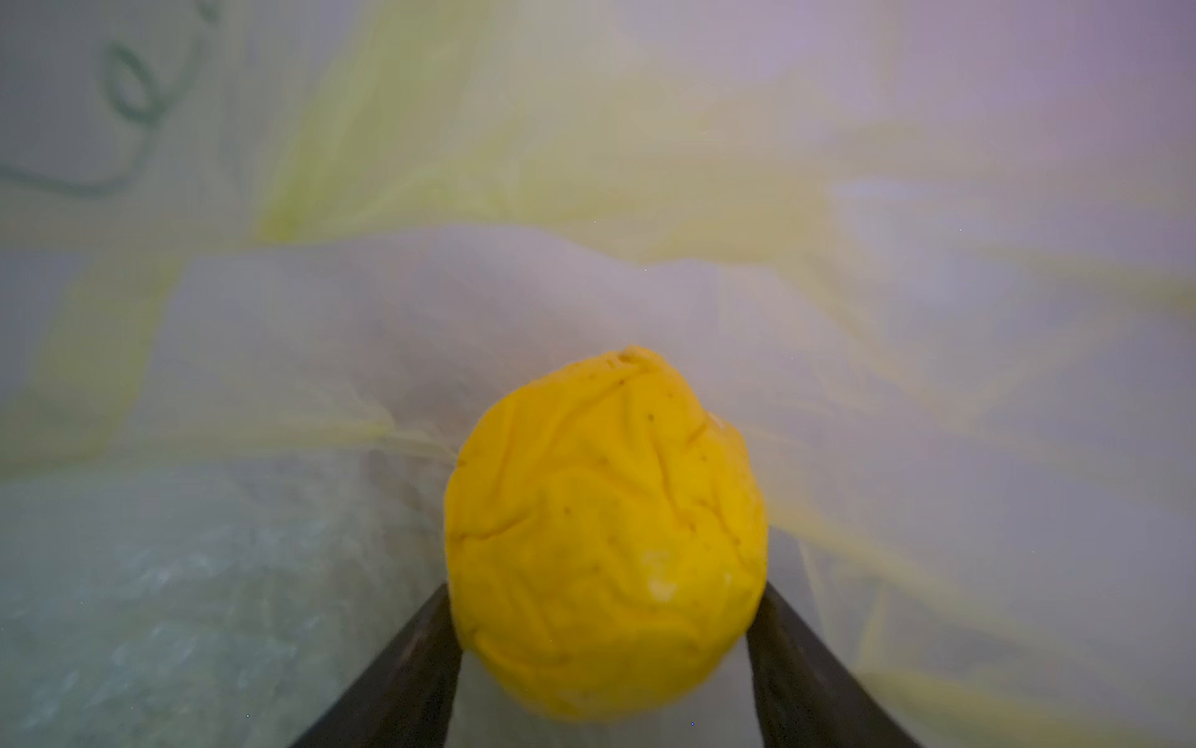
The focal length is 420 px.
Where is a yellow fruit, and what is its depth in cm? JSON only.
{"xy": [608, 528], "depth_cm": 7.2}
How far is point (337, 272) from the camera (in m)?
0.148
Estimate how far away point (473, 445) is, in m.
0.088
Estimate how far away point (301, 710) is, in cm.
10.2
